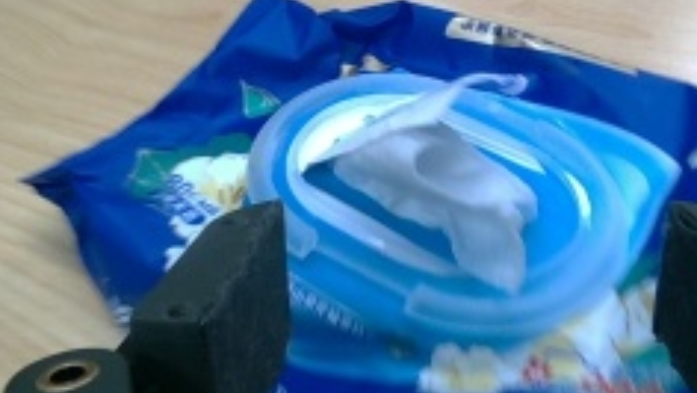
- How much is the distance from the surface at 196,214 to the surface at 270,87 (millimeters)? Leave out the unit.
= 70
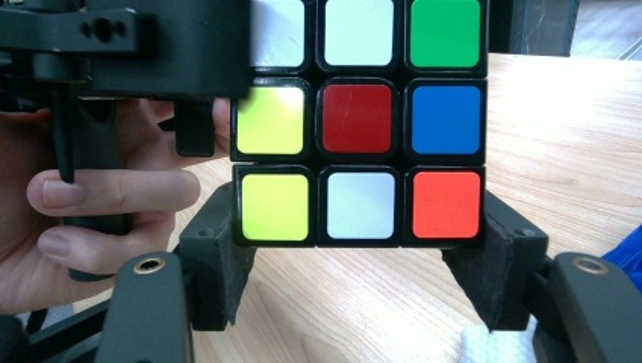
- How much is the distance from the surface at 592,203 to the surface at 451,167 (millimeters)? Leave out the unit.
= 224
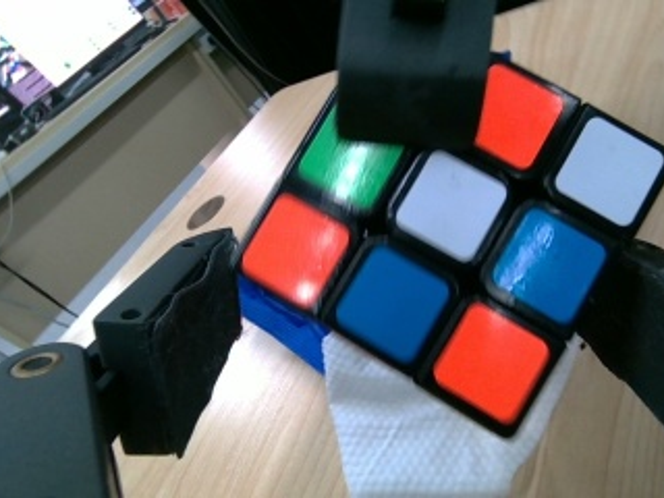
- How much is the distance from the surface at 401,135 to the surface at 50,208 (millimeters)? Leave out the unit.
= 1609
